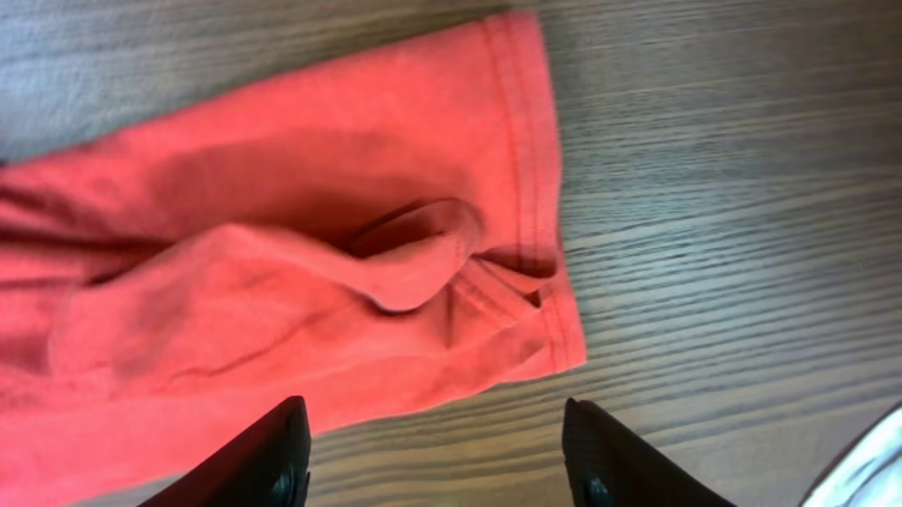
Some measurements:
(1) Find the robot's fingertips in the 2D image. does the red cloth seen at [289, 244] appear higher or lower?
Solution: Higher
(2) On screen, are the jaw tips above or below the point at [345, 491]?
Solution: Above
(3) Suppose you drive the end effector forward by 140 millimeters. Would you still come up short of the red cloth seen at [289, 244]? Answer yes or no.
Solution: No
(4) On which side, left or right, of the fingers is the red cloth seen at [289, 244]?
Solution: Left
